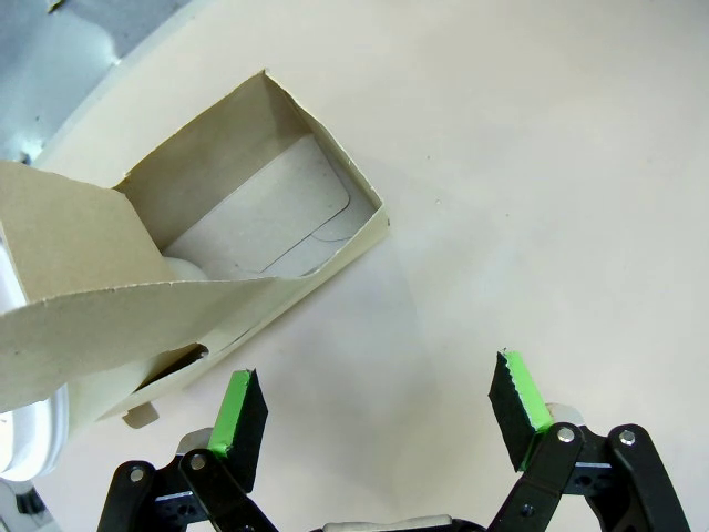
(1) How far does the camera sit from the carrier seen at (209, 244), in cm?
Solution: The camera sees the carrier seen at (209, 244) at a depth of 26.2 centimetres.
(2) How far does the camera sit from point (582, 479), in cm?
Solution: The camera sees point (582, 479) at a depth of 8.7 centimetres.
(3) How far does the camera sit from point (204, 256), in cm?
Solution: The camera sees point (204, 256) at a depth of 26.2 centimetres.
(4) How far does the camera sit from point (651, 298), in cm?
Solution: The camera sees point (651, 298) at a depth of 21.5 centimetres.
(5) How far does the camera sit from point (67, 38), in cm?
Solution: The camera sees point (67, 38) at a depth of 30.6 centimetres.
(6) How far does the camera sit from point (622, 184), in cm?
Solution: The camera sees point (622, 184) at a depth of 22.3 centimetres.
